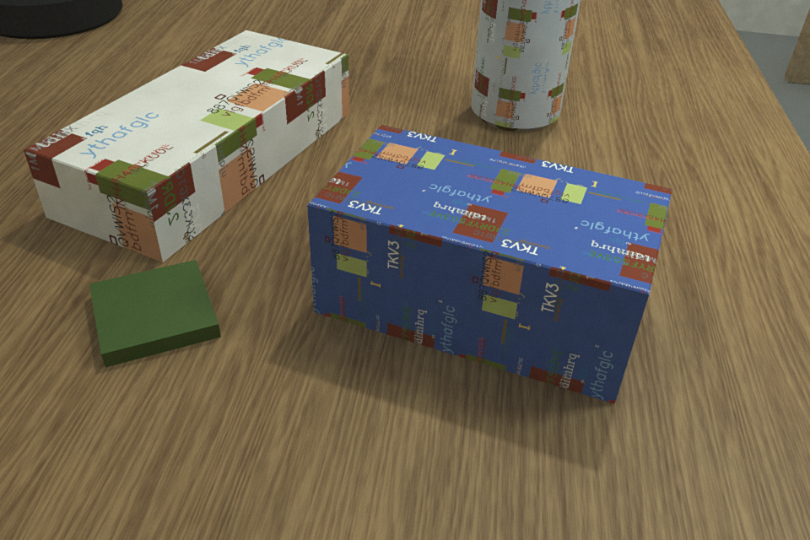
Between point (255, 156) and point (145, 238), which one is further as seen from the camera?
point (255, 156)

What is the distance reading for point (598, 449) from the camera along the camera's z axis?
1.062 ft

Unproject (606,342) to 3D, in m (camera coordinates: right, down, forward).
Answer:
(0.089, 0.032, 0.324)

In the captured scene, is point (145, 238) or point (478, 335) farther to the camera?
point (145, 238)

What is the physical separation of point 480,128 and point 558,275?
26.1 cm

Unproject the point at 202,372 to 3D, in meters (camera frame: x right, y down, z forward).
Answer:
(-0.097, 0.049, 0.352)

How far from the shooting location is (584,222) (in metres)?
0.338

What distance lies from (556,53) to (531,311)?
9.86 inches

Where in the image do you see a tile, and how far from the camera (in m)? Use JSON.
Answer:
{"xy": [152, 312], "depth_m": 0.370}

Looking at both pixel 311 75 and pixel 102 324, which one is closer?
pixel 102 324

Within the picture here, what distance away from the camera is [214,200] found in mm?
440

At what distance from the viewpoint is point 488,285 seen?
0.330m

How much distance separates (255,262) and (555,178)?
6.82 inches

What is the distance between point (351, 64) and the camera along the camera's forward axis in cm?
63.3

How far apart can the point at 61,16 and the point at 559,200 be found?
51.5cm

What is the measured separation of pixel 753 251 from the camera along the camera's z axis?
44.0cm

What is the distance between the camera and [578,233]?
33.1 centimetres

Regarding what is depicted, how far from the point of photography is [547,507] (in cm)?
30.0
